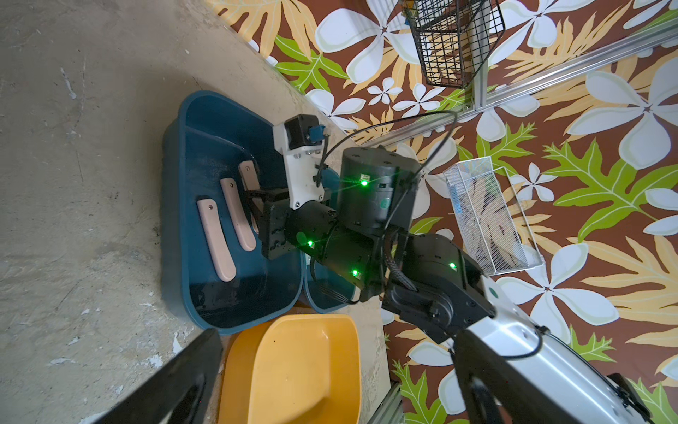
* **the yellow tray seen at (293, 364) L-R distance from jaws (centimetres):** 6.8 to the left
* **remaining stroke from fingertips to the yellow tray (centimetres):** 16.5
